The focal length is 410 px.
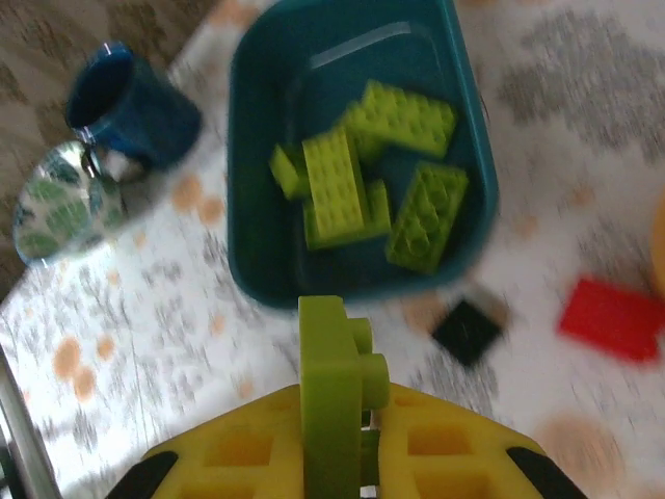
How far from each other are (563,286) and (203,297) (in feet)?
0.882

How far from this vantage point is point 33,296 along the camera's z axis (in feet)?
1.478

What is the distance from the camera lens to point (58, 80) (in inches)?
17.97

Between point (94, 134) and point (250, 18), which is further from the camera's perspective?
point (250, 18)

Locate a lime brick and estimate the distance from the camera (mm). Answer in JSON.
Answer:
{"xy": [330, 395], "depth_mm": 63}

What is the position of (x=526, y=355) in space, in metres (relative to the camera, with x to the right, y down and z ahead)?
(0.109, 0.060, 0.229)

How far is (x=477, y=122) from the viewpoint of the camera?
8.25 inches

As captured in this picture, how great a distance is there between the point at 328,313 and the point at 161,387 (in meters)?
0.310

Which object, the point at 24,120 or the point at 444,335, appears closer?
the point at 444,335

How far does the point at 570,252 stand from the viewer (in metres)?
0.234

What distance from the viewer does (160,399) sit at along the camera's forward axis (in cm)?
33.3

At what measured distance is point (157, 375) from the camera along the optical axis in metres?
0.342

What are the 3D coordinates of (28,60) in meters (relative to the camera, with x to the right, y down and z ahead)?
(-0.328, -0.201, 0.428)

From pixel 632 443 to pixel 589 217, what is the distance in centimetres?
12.0

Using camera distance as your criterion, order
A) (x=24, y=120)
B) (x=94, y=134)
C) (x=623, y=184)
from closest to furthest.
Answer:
1. (x=623, y=184)
2. (x=94, y=134)
3. (x=24, y=120)

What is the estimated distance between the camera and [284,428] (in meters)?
0.070

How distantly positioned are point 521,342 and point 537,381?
0.022 metres

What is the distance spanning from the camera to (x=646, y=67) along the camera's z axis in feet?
0.800
